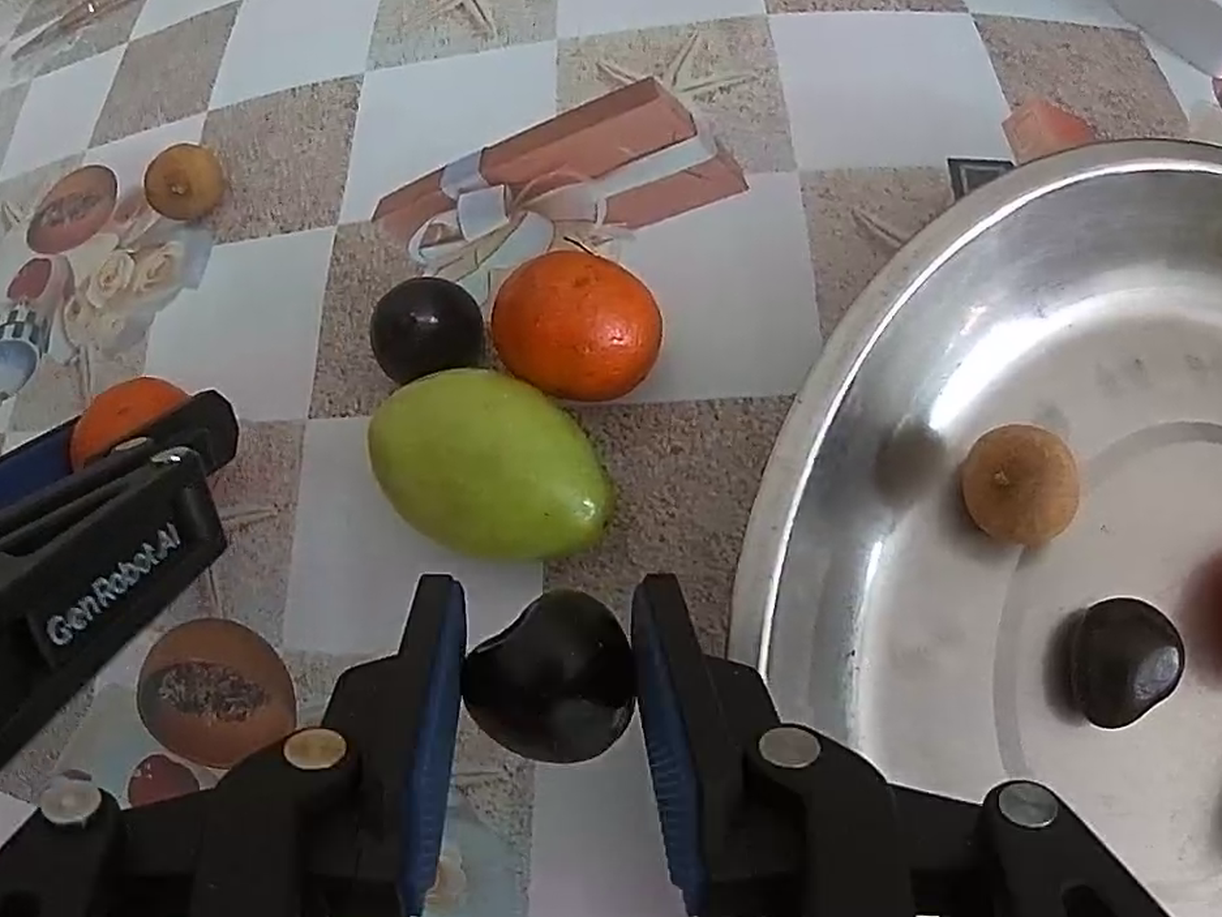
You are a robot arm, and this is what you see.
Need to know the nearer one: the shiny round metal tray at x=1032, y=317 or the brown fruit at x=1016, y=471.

The brown fruit

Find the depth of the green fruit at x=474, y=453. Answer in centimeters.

~15.6cm

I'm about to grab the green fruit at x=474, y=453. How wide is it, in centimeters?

~3.6cm

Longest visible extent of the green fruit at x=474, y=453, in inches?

~2.0in

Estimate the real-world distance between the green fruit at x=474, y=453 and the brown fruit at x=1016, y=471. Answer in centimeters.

~11.0cm

